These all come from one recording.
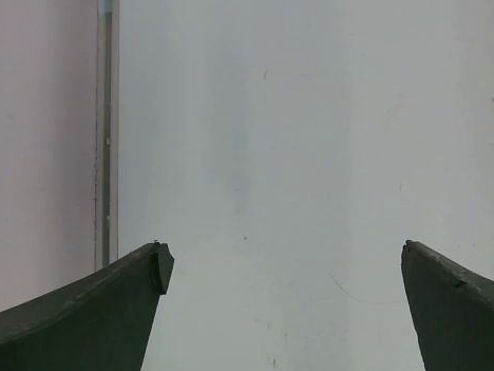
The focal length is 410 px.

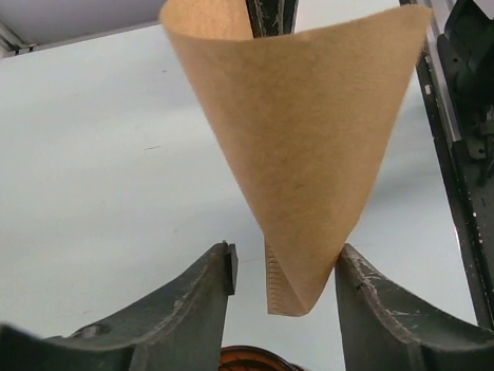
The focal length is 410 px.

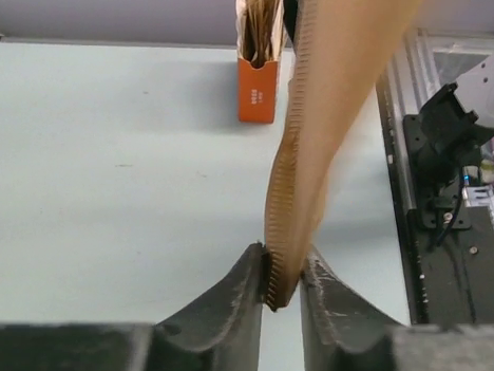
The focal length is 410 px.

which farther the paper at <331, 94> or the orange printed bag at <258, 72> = orange printed bag
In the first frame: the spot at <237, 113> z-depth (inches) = 17
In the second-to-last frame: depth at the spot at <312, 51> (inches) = 3
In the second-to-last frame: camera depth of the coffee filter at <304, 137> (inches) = 4
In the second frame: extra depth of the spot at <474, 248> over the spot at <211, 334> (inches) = 13
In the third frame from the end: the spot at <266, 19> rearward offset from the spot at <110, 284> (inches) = 12
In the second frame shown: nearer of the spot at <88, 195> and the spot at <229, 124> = spot at <229, 124>
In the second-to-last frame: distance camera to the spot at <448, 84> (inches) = 20
